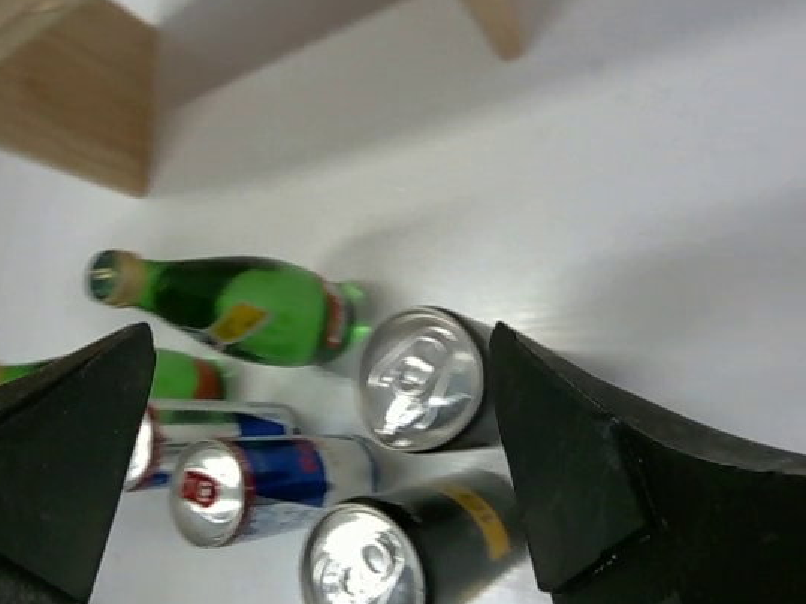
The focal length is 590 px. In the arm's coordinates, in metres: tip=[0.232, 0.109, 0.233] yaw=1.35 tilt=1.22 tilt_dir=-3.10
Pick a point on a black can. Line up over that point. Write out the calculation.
Black can: pixel (398, 558)
Going straight down, the gripper lands at: (459, 366)
Error right in the image ≈ -0.029 m
Error up in the image ≈ -0.068 m
Image right, in the arm's axes = (cos(yaw), sin(yaw)) = (cos(1.35), sin(1.35)) = (0.219, 0.976)
Image up, in the arm's axes = (-sin(yaw), cos(yaw)) = (-0.976, 0.219)
Move = error right · image right + error up · image up = -0.029 · (0.219, 0.976) + (-0.068) · (-0.976, 0.219) = (0.060, -0.043) m
Goal = tip + move = (0.232, 0.109) + (0.060, -0.043) = (0.292, 0.066) m
Length of the move = √(0.060² + (-0.043)²) = 0.074 m
Already lined up (within 0.02 m)? 0.074 ≥ 0.02, so no
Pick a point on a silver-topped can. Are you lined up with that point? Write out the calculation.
Silver-topped can: pixel (425, 398)
Going straight down, the gripper lands at: (459, 366)
Error right in the image ≈ -0.014 m
Error up in the image ≈ -0.011 m
Image right, in the arm's axes = (cos(yaw), sin(yaw)) = (cos(1.35), sin(1.35)) = (0.219, 0.976)
Image up, in the arm's axes = (-sin(yaw), cos(yaw)) = (-0.976, 0.219)
Move = error right · image right + error up · image up = -0.014 · (0.219, 0.976) + (-0.011) · (-0.976, 0.219) = (0.008, -0.016) m
Goal = tip + move = (0.232, 0.109) + (0.008, -0.016) = (0.240, 0.093) m
Length of the move = √(0.008² + (-0.016)²) = 0.018 m
Lined up (within 0.02 m)? 0.018 < 0.02, so yes
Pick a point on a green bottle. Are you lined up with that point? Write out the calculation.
Green bottle: pixel (183, 376)
Going straight down, the gripper lands at: (459, 366)
Error right in the image ≈ -0.263 m
Error up in the image ≈ 0.014 m
Image right, in the arm's axes = (cos(yaw), sin(yaw)) = (cos(1.35), sin(1.35)) = (0.219, 0.976)
Image up, in the arm's axes = (-sin(yaw), cos(yaw)) = (-0.976, 0.219)
Move = error right · image right + error up · image up = -0.263 · (0.219, 0.976) + 0.014 · (-0.976, 0.219) = (-0.071, -0.254) m
Goal = tip + move = (0.232, 0.109) + (-0.071, -0.254) = (0.161, -0.145) m
Length of the move = √((-0.071)² + (-0.254)²) = 0.264 m
Lined up (within 0.02 m)? 0.264 ≥ 0.02, so no
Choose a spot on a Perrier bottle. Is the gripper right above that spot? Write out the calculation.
Perrier bottle: pixel (265, 311)
Going straight down, the gripper lands at: (459, 366)
Error right in the image ≈ -0.138 m
Error up in the image ≈ 0.042 m
Image right, in the arm's axes = (cos(yaw), sin(yaw)) = (cos(1.35), sin(1.35)) = (0.219, 0.976)
Image up, in the arm's axes = (-sin(yaw), cos(yaw)) = (-0.976, 0.219)
Move = error right · image right + error up · image up = -0.138 · (0.219, 0.976) + 0.042 · (-0.976, 0.219) = (-0.071, -0.125) m
Goal = tip + move = (0.232, 0.109) + (-0.071, -0.125) = (0.161, -0.016) m
Length of the move = √((-0.071)² + (-0.125)²) = 0.144 m
Lined up (within 0.02 m)? 0.144 ≥ 0.02, so no
